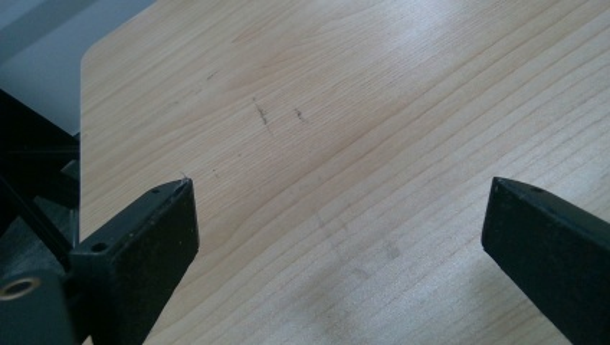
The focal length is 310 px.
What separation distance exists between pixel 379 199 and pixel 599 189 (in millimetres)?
84

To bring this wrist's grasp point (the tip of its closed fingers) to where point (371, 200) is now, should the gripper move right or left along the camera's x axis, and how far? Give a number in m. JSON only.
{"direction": "right", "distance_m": 0.023}

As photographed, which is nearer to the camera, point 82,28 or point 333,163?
point 333,163

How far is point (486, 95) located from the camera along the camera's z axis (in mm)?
157

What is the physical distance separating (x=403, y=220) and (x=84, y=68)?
381 millimetres

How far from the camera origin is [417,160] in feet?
0.50

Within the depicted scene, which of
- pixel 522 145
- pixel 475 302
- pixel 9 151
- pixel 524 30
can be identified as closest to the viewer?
pixel 475 302

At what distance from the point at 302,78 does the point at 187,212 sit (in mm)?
143

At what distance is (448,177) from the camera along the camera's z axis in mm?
143

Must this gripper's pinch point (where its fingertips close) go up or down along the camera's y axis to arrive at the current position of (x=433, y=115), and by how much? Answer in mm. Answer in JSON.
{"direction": "up", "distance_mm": 37}

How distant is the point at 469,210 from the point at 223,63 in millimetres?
210

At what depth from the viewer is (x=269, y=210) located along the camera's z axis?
16.9cm

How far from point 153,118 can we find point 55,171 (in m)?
1.11

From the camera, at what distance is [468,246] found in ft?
0.41

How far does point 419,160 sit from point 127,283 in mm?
131

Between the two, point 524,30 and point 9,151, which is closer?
point 524,30

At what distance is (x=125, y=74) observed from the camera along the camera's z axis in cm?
30.5

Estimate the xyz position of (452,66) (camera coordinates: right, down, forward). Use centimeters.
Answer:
(8.2, -5.9, 17.3)

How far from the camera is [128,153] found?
0.24 metres

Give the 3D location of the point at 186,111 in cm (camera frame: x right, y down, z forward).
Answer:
(-9.1, -4.7, 24.0)

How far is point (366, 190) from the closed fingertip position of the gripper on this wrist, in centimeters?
4.6

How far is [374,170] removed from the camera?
0.16 meters

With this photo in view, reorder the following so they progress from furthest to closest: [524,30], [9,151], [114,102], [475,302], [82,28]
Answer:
[82,28] → [9,151] → [114,102] → [524,30] → [475,302]

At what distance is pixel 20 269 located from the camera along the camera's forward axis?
3.456 feet

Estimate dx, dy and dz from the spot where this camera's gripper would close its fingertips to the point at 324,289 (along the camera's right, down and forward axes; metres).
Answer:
(-0.001, 0.044, 0.024)

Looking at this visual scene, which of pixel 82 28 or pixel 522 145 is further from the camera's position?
pixel 82 28

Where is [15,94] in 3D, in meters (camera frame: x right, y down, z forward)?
(-1.031, -0.280, 1.103)
